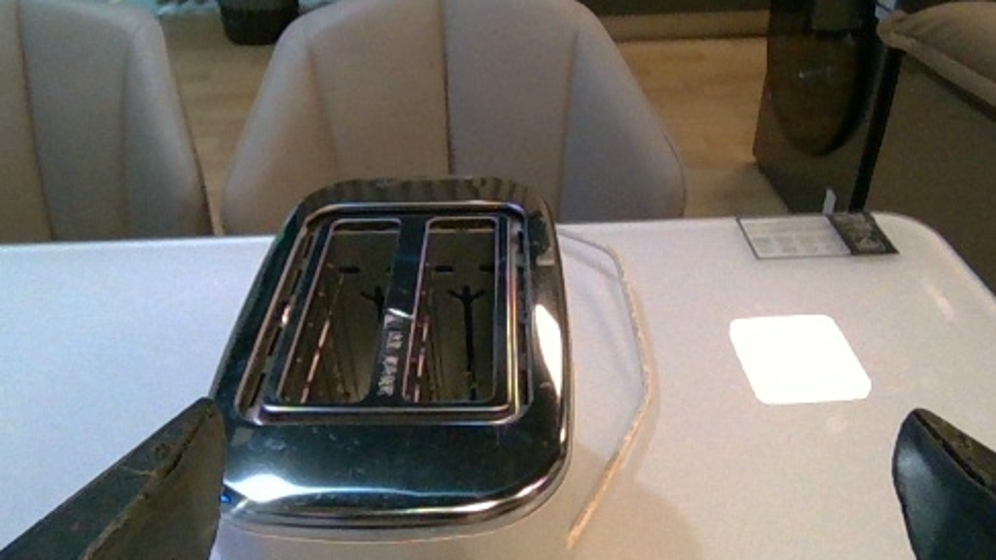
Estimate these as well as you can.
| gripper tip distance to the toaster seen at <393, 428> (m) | 0.220 |
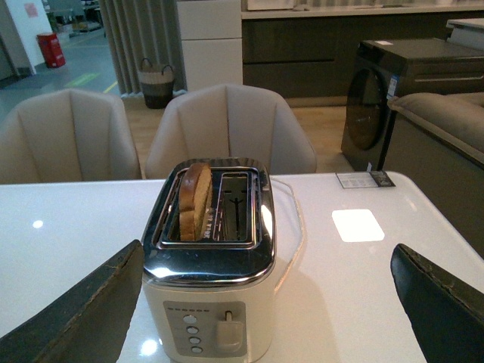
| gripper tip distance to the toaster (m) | 0.217 |
